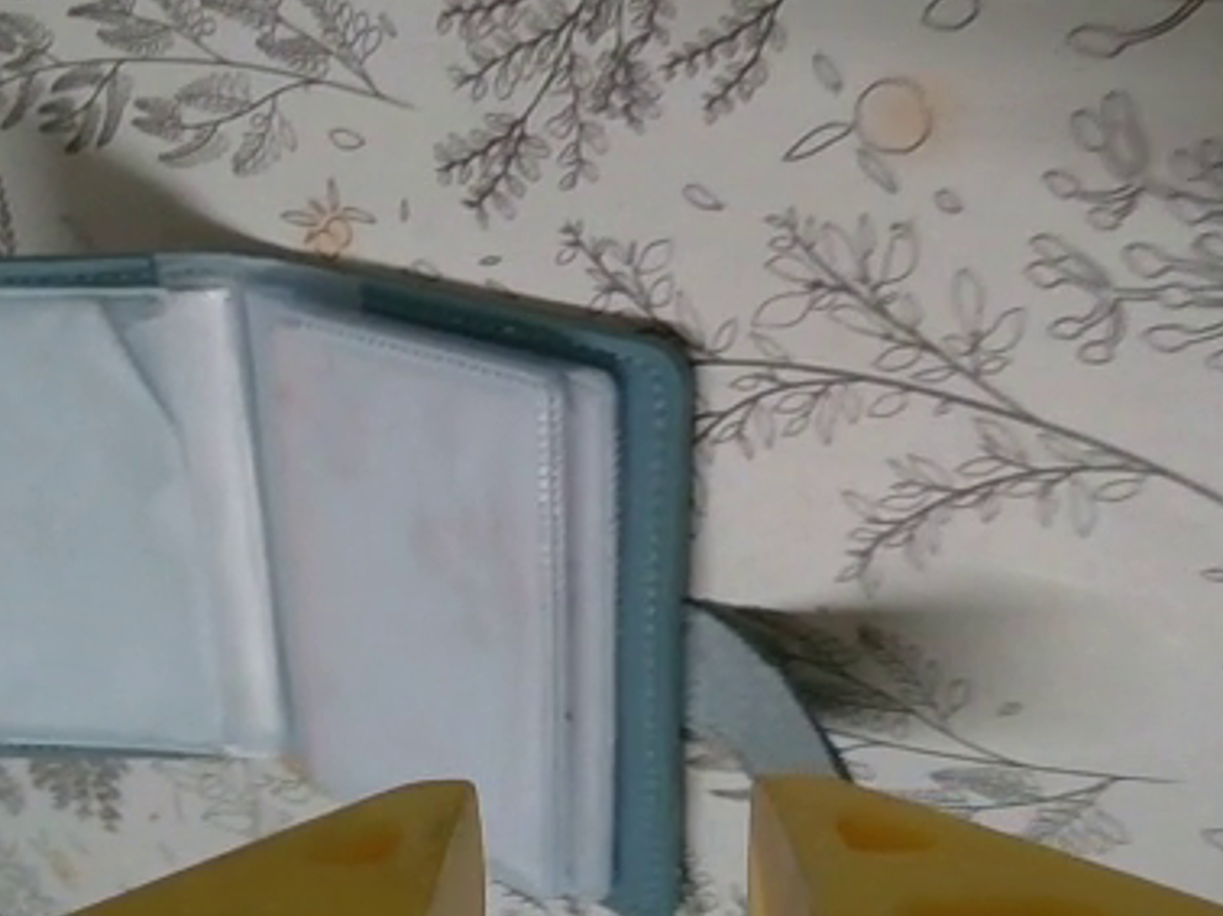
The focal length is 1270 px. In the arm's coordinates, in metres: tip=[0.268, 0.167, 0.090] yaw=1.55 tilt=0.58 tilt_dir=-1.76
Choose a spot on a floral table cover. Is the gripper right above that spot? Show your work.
Floral table cover: at (1056, 11)
Spot straight below the gripper: (957, 448)
Offset right in the picture ~ 0.007 m
Offset up in the picture ~ 0.053 m
Picture right, in the arm's axes = (cos(yaw), sin(yaw)) = (cos(1.55), sin(1.55)) = (0.021, 1.000)
Picture up, in the arm's axes = (-sin(yaw), cos(yaw)) = (-1.000, 0.021)
Move = offset right * picture right + offset up * picture up = 0.007 * (0.021, 1.000) + 0.053 * (-1.000, 0.021) = (-0.053, 0.008) m
Target = tip + move = (0.268, 0.167) + (-0.053, 0.008) = (0.215, 0.175) m
Length of the move = sqrt((-0.053)**2 + 0.008**2) = 0.054 m
Lined up (within 0.02 m)? 0.054 >= 0.02, so no
